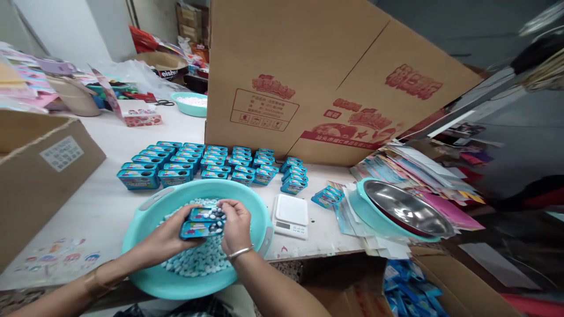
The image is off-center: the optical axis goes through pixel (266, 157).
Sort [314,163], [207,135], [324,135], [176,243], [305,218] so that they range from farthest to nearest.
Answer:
[314,163]
[324,135]
[207,135]
[305,218]
[176,243]

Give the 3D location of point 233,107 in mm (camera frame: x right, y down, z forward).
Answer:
(-121, -244, 501)

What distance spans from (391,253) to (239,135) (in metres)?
0.817

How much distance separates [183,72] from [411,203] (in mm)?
2378

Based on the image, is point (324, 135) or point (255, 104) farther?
point (324, 135)

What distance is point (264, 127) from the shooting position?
589 mm

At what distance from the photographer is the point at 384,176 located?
764mm

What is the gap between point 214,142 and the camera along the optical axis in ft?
2.075

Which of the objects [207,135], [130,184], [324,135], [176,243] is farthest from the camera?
[324,135]

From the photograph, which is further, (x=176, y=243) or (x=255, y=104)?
(x=255, y=104)

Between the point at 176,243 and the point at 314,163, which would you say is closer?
the point at 176,243

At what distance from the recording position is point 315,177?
2.610 feet

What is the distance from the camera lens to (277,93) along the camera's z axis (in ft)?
1.540

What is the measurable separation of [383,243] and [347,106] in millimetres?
685

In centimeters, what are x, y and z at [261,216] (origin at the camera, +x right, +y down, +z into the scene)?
(-1.4, 22.7, 40.7)

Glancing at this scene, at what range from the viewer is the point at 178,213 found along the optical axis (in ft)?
0.884

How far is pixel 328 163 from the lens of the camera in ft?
2.919

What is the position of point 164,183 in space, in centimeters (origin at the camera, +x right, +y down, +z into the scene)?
(-33.3, 10.8, 44.6)

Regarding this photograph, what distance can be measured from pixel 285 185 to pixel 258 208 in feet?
0.678

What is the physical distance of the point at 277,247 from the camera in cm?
42.4

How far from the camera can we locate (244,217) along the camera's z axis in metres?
0.293

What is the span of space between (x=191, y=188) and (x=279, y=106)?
47.0 centimetres

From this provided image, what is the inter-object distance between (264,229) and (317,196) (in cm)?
32.3
